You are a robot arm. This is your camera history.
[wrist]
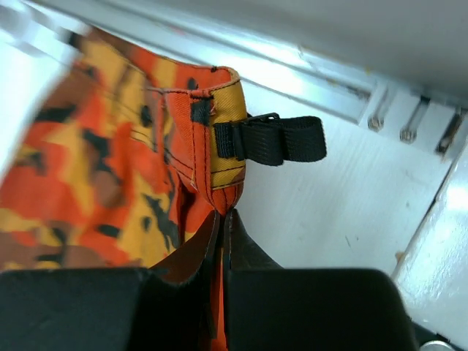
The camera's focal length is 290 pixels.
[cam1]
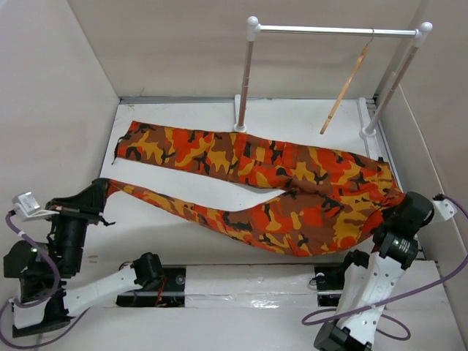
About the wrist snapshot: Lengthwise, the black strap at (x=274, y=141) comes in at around 4.2 centimetres.
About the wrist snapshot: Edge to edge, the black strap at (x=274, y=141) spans 2.0 centimetres.
